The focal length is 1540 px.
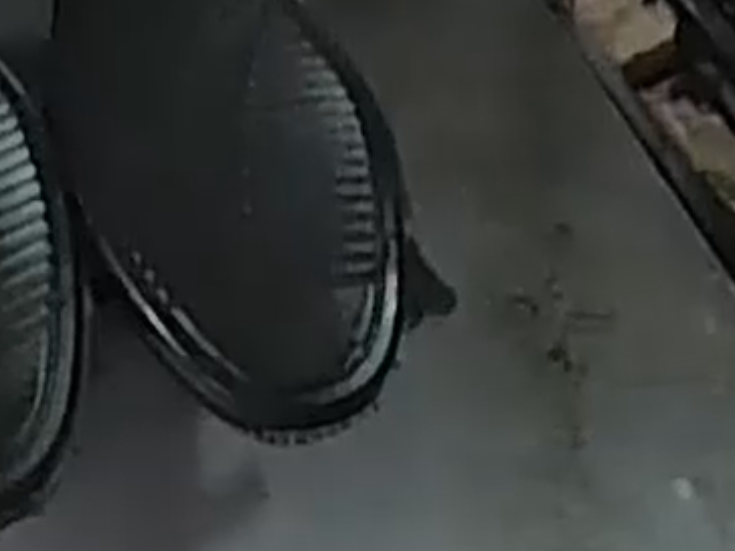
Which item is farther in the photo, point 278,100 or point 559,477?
point 559,477

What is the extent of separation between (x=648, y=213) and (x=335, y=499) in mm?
198

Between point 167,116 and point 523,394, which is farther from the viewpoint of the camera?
point 523,394

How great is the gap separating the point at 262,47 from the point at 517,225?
0.21 metres

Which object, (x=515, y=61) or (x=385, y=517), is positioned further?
(x=515, y=61)

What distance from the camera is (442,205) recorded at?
688 millimetres

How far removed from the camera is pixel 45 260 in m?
0.46

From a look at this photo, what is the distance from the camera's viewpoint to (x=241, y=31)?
20.24 inches

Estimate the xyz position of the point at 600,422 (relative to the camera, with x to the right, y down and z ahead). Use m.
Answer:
(0.095, 0.060, 0.646)

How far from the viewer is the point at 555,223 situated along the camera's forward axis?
2.279 feet

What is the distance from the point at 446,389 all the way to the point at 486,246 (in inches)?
2.95

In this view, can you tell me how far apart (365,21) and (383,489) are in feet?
0.76

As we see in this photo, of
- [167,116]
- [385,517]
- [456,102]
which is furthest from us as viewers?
[456,102]

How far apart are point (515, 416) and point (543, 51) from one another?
7.34 inches

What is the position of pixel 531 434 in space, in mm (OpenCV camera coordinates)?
(67, 65, 641)

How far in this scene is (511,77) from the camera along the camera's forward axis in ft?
2.37

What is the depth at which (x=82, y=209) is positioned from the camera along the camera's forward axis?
47.1cm

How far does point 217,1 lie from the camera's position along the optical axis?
1.699ft

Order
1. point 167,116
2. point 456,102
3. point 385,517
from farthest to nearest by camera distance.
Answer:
point 456,102
point 385,517
point 167,116

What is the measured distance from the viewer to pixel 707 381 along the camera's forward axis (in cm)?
65.7

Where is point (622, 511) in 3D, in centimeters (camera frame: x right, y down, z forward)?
(10.2, 9.4, 62.8)

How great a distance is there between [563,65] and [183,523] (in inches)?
11.02

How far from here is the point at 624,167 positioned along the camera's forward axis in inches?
27.96
